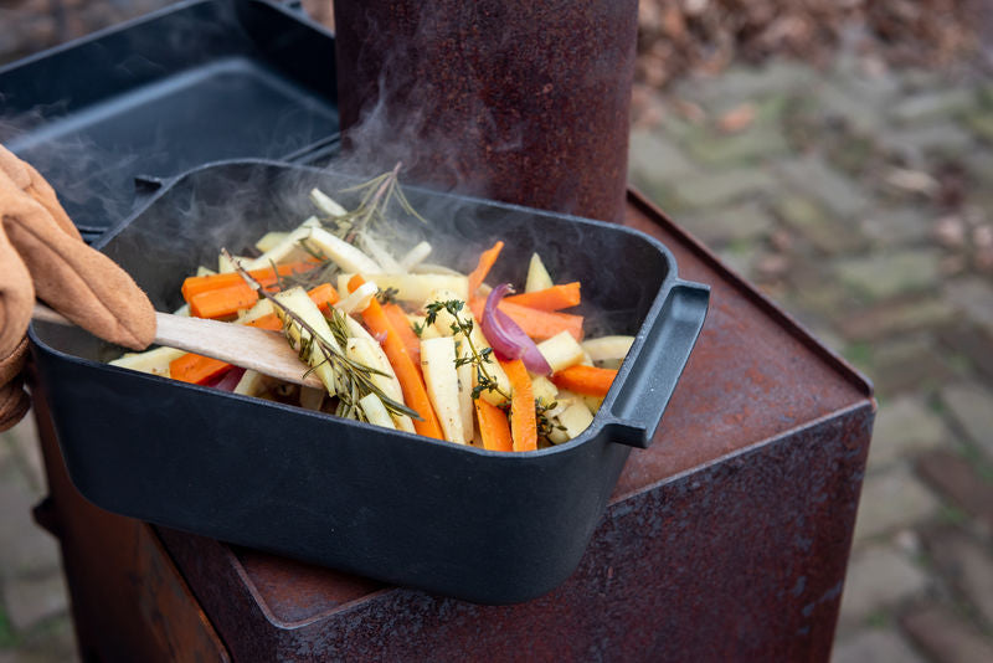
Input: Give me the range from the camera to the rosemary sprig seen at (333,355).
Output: Approx. 79.6 cm.
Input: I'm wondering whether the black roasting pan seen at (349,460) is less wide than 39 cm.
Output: Yep.
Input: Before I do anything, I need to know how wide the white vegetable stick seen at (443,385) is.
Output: Approx. 1.6 cm.
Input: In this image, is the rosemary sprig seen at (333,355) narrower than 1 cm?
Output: Nope.
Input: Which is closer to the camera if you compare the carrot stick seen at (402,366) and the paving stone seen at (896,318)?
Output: The carrot stick.
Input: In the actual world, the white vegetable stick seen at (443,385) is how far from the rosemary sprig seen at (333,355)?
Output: Approx. 6.2 cm.
